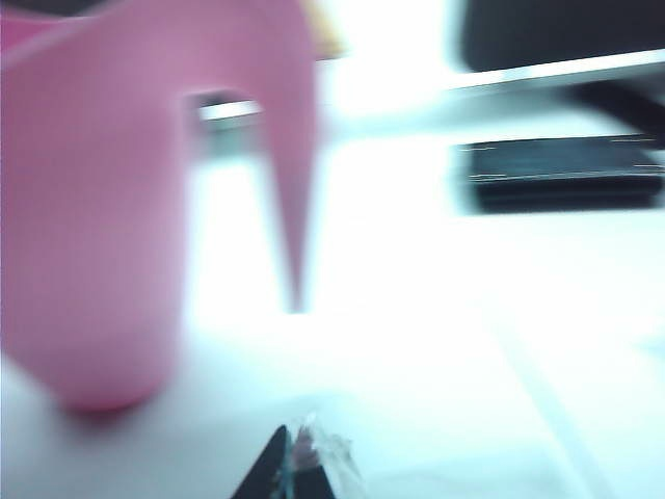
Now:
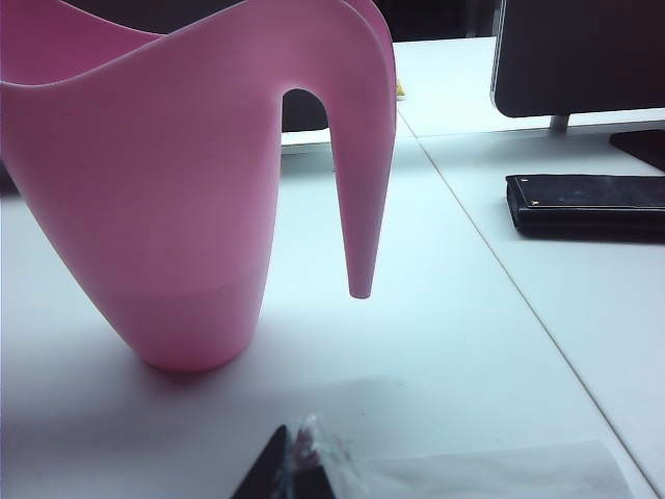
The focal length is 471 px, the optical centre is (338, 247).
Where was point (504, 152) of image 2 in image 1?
[468, 111]
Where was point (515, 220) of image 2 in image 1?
[477, 193]
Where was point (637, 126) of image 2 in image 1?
[605, 75]
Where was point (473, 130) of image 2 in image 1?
[435, 85]
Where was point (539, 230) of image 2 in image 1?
[502, 202]
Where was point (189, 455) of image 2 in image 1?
out of view
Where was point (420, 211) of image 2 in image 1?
[378, 185]
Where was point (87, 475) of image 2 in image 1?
out of view
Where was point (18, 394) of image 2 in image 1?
out of view
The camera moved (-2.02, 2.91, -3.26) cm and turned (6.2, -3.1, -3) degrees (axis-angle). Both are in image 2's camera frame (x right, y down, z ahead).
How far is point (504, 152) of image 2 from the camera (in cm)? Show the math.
In image 1: (468, 111)
Lens distortion: small
Corrected for the turn = (468, 111) rotated by (-6.2, 3.1, 3) degrees = (498, 170)
Disparity in y = 170 - 152 = 18 px
Pixels from centre = 170 - 247 = -77 px
Depth = (focal length * move down - pixels from centre * move ahead) / disparity = (471 * 2.91 - (-77) * (-3.26)) / 18 = (1370.61 - 251.02) / 18 = 1119.59 / 18 = 62.2 cm
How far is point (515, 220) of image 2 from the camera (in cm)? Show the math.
In image 1: (477, 193)
Lens distortion: small
Corrected for the turn = (477, 193) rotated by (-6.2, 3.1, 3) degrees = (506, 252)
Disparity in y = 252 - 220 = 32 px
Pixels from centre = 252 - 247 = 5 px
Depth = (focal length * move down - pixels from centre * move ahead) / disparity = (471 * 2.91 - 5 * (-3.26)) / 32 = (1370.61 - (-16.3)) / 32 = 1386.91 / 32 = 43.3 cm
